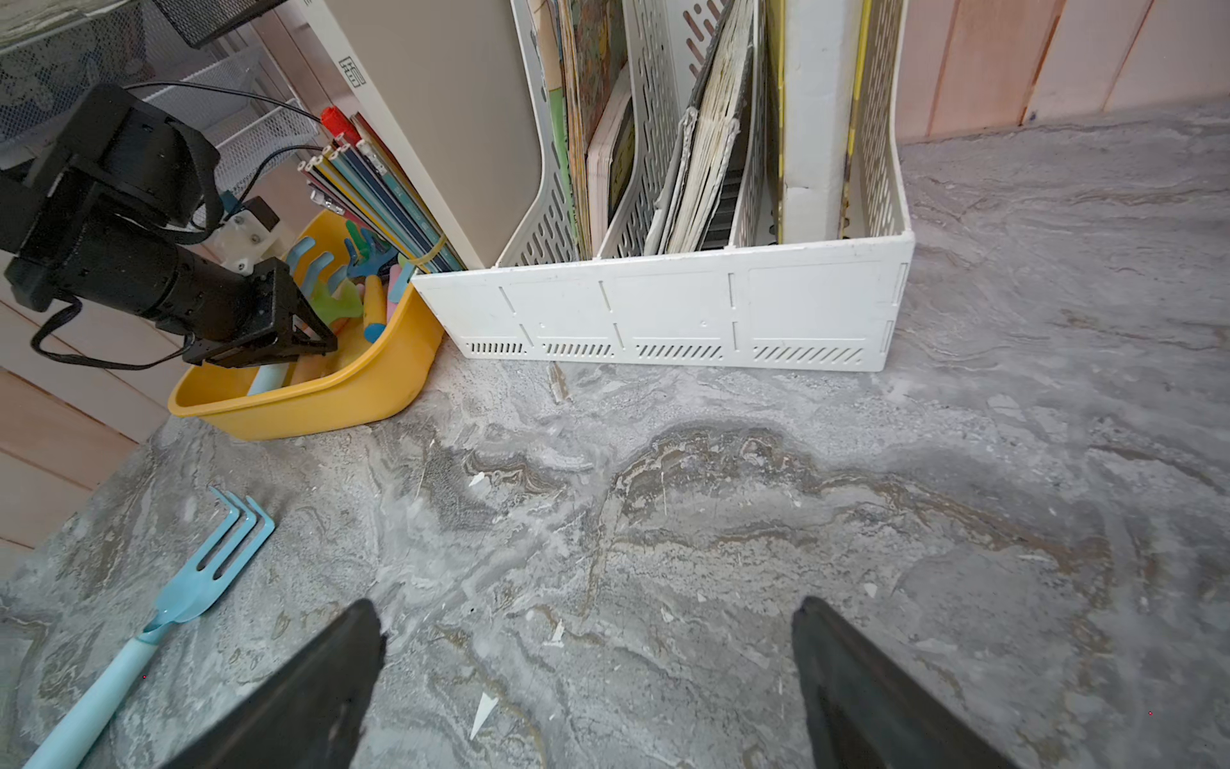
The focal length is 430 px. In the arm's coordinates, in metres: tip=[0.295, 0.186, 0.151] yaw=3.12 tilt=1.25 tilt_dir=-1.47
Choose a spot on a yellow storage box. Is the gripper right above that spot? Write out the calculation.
Yellow storage box: at (318, 405)
Spot straight below the gripper: (697, 725)
Error right in the image ≈ -0.275 m
Error up in the image ≈ 0.204 m
Image right, in the arm's axes = (cos(yaw), sin(yaw)) = (cos(3.12), sin(3.12)) = (-1.000, 0.022)
Image up, in the arm's axes = (-sin(yaw), cos(yaw)) = (-0.022, -1.000)
Move = error right · image right + error up · image up = -0.275 · (-1.000, 0.022) + 0.204 · (-0.022, -1.000) = (0.271, -0.210) m
Goal = tip + move = (0.295, 0.186) + (0.271, -0.210) = (0.566, -0.024) m
Distance to move = √(0.271² + (-0.210)²) = 0.343 m
Lined up (within 0.02 m)? 0.343 ≥ 0.02, so no
